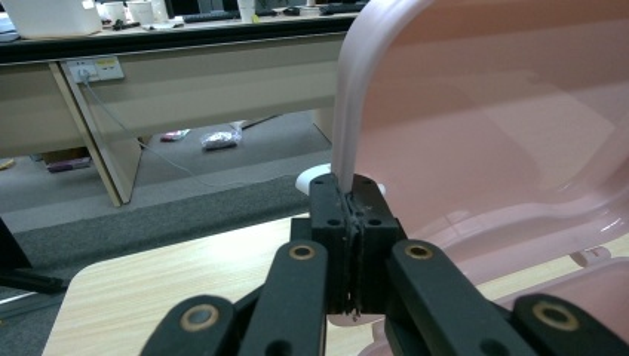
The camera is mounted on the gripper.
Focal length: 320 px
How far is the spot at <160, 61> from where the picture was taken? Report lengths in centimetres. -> 130.7
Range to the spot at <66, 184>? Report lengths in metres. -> 1.722
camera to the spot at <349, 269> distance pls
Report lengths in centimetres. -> 8.4
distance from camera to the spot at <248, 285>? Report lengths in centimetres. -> 35.5
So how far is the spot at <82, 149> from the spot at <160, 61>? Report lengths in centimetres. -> 100.8
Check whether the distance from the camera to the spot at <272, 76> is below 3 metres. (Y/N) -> Y.
